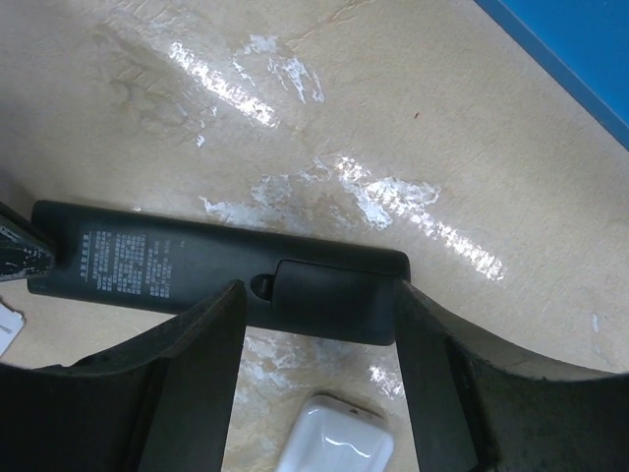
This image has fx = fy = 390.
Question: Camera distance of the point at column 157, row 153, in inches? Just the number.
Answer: 7.5

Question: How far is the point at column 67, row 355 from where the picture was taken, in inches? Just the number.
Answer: 8.0

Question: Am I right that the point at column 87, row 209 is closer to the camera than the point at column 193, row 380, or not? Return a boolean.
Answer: false

